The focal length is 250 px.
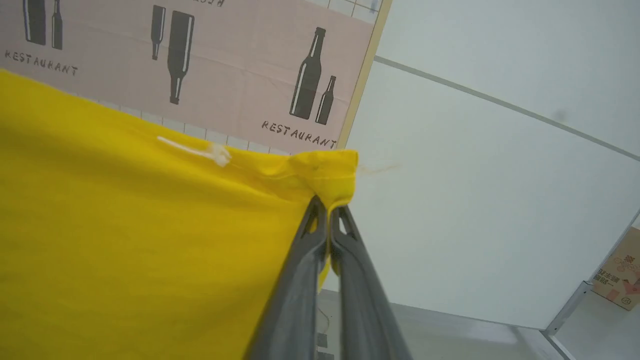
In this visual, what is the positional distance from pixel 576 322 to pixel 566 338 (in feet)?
0.798

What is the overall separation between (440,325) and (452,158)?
72.8cm

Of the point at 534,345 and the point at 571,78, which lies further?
the point at 534,345

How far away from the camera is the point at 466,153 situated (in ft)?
2.540

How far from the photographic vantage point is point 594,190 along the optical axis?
83.1 centimetres

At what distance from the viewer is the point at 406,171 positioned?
787 mm

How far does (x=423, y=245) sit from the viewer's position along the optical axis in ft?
2.893

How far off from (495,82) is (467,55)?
0.122 meters

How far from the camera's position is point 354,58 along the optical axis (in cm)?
53.2

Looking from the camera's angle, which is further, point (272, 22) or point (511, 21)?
point (511, 21)

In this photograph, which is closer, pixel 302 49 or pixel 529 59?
pixel 302 49

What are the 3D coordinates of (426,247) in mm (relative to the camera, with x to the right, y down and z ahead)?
(383, 242, 885)

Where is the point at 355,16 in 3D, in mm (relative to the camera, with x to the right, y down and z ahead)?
(74, -341, 507)

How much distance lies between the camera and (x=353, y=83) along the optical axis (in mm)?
546

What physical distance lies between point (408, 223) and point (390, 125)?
346 mm

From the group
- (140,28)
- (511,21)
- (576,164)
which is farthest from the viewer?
(576,164)

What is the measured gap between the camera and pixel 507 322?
1024 millimetres

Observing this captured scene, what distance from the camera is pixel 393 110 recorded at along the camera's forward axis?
2.381 ft

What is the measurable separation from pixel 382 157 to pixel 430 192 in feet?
0.681

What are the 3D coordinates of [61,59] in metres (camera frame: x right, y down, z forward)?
(-0.561, -0.262, 0.501)

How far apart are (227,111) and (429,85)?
56.0cm

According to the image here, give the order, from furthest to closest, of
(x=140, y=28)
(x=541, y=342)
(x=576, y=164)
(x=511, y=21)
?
(x=541, y=342)
(x=576, y=164)
(x=511, y=21)
(x=140, y=28)

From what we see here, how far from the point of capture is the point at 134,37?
49.7 cm
